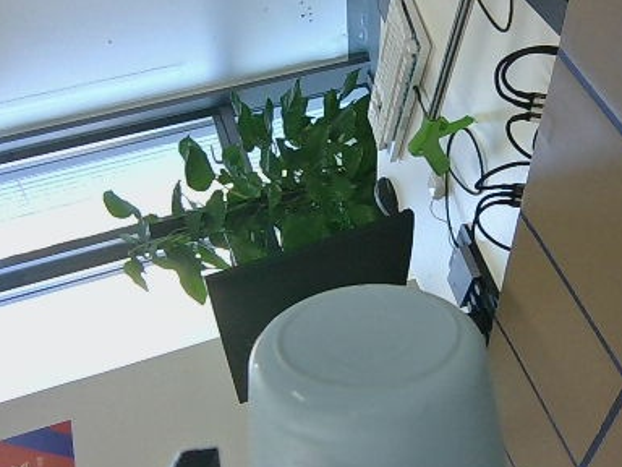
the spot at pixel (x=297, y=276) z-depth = 1136 millimeters.
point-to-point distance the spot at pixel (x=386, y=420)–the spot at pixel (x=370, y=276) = 1043 millimeters.
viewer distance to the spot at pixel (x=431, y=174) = 1371 millimeters.
